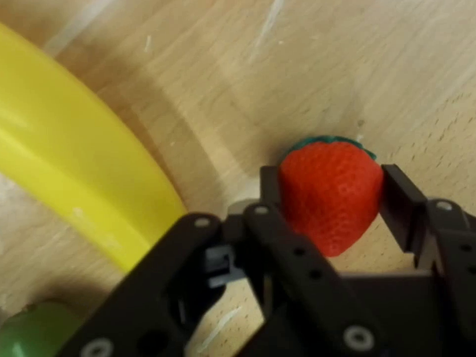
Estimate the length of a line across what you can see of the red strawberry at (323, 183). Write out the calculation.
Physical size ≈ 4.6 cm
Opposite edges: (288, 152), (371, 224)
Size in the image = √((371 - 288)² + (224 - 152)²) = 110 px
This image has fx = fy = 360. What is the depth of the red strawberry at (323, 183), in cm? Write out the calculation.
Distance = focal length · physical size / size in the image = 360 · 4.6 / 110 = 15.1 cm
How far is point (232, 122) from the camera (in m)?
0.158
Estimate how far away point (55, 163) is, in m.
0.119
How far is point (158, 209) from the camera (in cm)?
14.5
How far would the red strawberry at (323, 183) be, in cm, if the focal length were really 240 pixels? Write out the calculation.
Distance = focal length · physical size / size in the image = 240 · 4.6 / 110 = 10.0 cm
